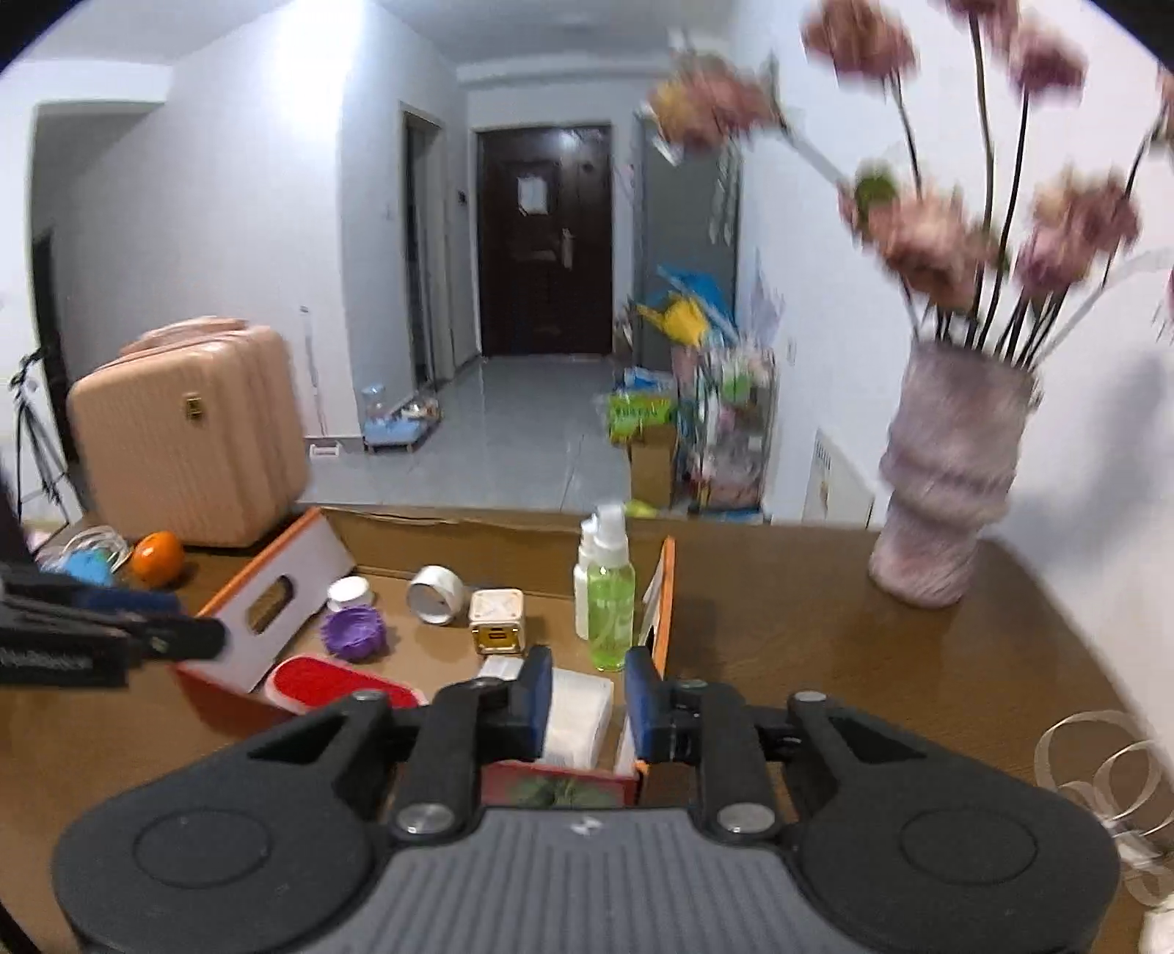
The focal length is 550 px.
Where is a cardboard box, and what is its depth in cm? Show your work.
Position in the image: (654, 448)
Edge pixels: (629, 466), (674, 466)
Span in the image = 674 - 629 = 45 px
Physical span ≈ 17.4 cm
Depth = focal length × physical span / span in the image = 550 × 17.4 / 45 = 212.7 cm
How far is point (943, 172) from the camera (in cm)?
59.7
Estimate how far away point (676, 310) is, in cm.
243.4
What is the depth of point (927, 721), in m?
0.33
